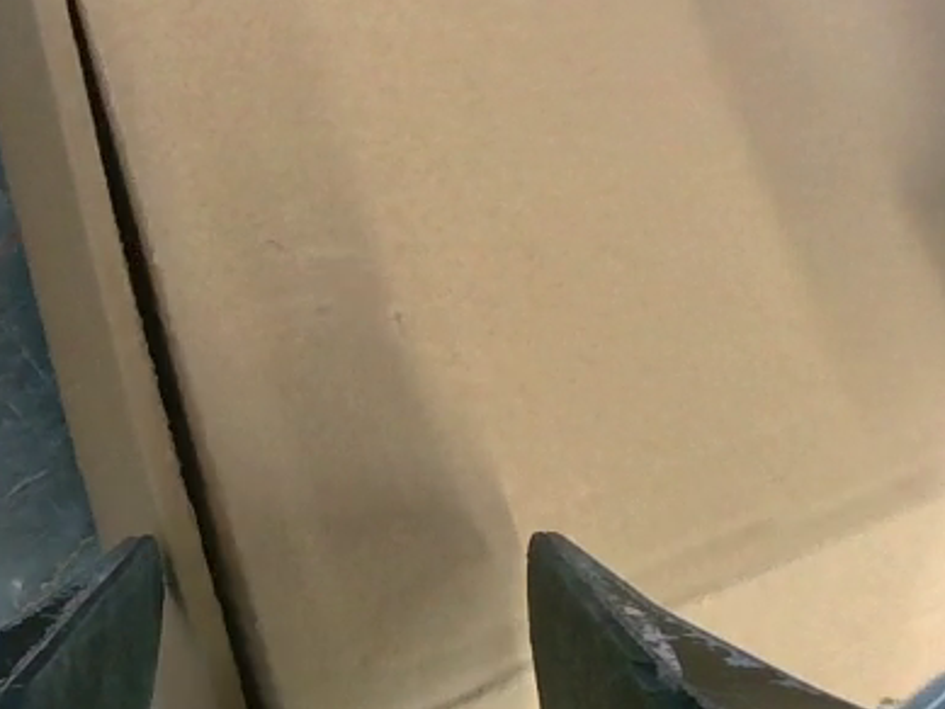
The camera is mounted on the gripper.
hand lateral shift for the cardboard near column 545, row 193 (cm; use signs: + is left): -3.9
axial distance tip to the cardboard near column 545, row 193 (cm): 6.5
